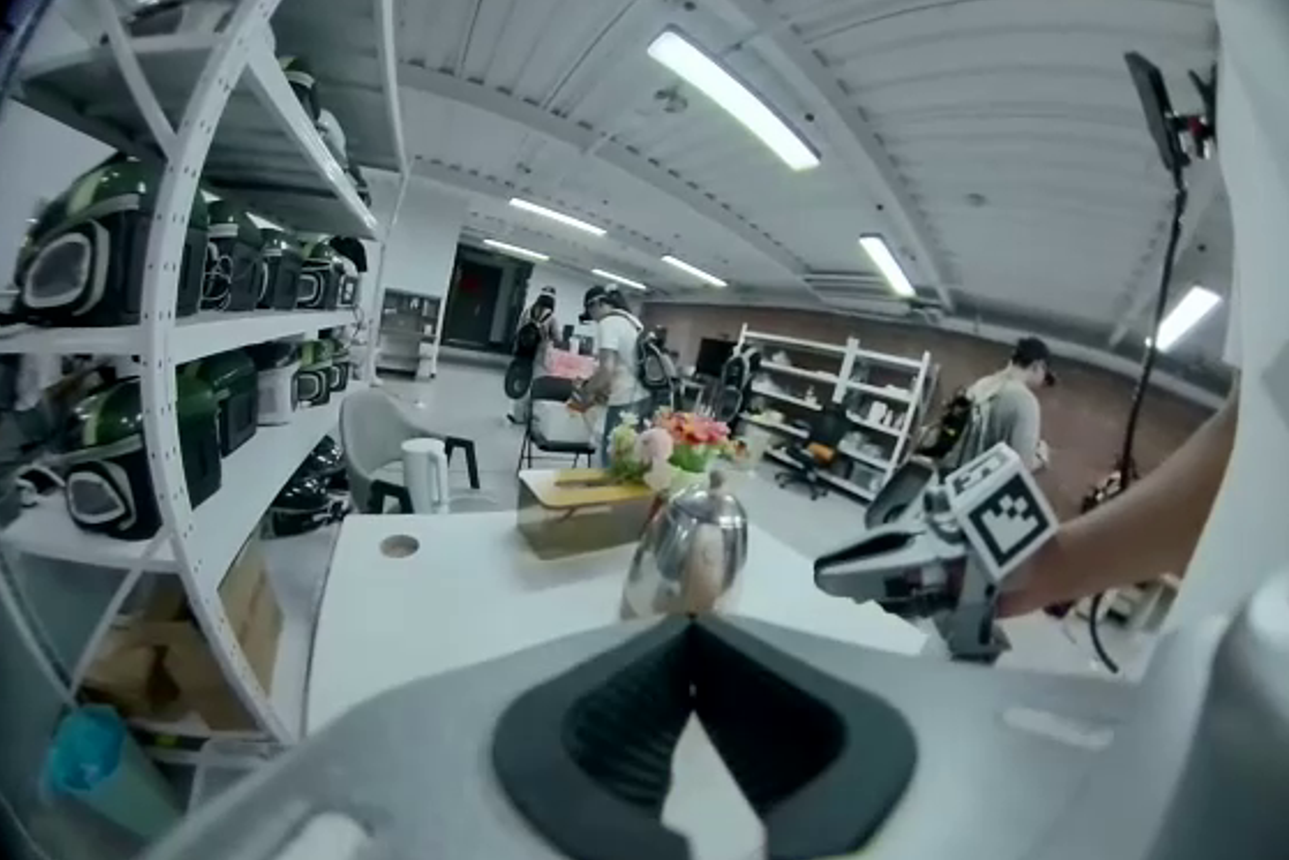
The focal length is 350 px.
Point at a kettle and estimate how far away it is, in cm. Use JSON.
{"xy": [683, 545], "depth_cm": 38.1}
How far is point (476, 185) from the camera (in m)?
3.405
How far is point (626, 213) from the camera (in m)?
4.084
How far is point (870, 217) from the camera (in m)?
2.654
